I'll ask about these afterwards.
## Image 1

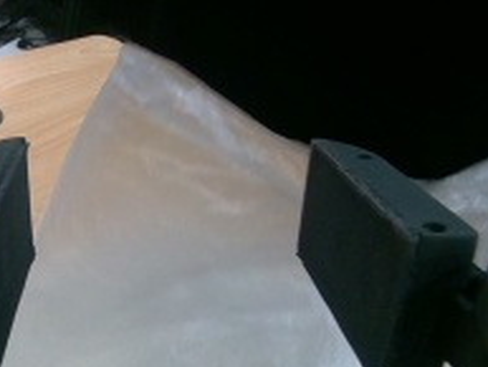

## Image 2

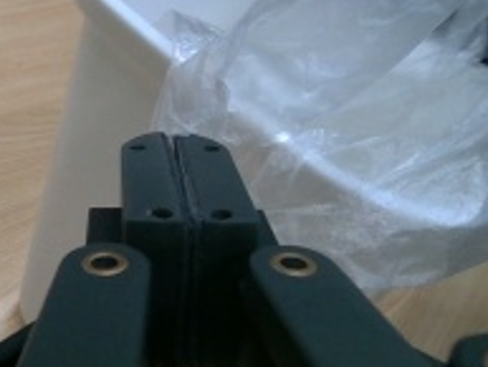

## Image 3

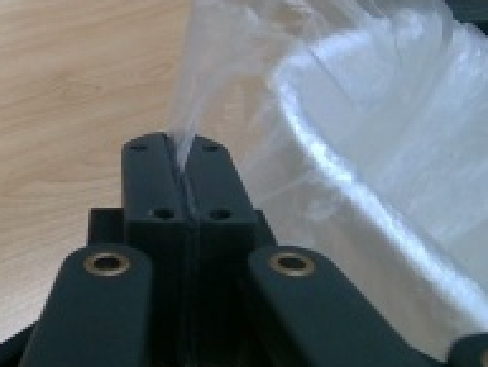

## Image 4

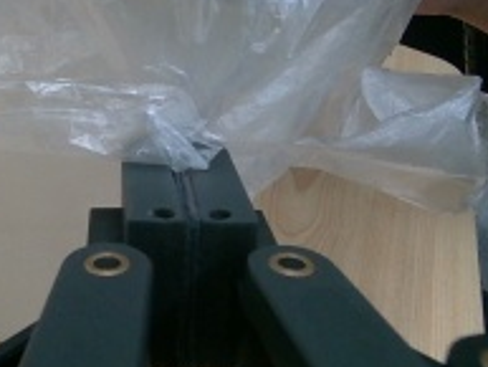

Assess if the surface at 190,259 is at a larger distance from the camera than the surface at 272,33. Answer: no
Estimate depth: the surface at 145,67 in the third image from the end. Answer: 12.5 centimetres
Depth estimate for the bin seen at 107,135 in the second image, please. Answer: 14.9 centimetres
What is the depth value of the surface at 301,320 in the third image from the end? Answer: 6.7 centimetres
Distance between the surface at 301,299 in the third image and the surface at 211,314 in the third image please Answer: 2.1 centimetres
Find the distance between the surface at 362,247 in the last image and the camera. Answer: 29.9 centimetres
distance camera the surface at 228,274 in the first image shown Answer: 42.0 centimetres
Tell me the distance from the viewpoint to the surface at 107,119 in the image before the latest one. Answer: 33.2 centimetres
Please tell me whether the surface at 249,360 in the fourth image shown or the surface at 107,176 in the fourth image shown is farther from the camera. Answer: the surface at 107,176 in the fourth image shown
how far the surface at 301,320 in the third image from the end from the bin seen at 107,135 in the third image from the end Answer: 9.9 centimetres
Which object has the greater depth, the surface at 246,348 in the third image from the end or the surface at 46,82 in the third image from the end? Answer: the surface at 46,82 in the third image from the end
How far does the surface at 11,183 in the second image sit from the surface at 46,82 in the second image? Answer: 11.1 centimetres
